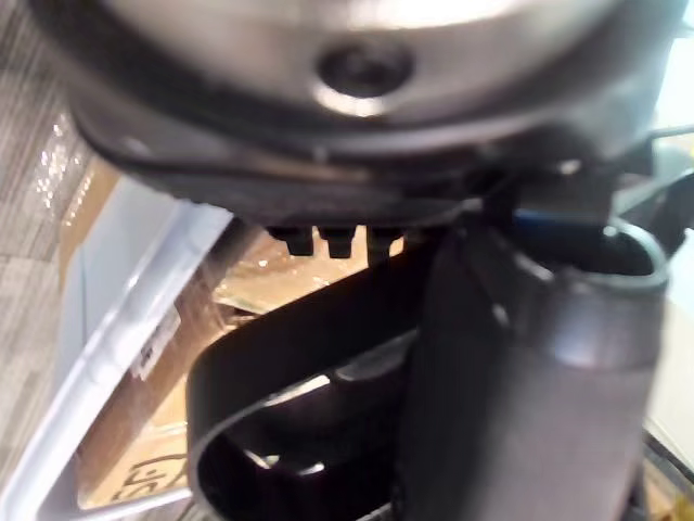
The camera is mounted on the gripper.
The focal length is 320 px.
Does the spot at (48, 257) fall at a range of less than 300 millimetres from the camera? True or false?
False.
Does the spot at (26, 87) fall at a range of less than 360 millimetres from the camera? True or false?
False.
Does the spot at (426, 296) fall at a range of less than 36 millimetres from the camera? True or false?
False.
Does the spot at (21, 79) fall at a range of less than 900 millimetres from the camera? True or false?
True.
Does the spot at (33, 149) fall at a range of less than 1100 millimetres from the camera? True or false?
True.
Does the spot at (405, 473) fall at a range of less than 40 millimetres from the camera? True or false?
False.
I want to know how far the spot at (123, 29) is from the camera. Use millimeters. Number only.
40
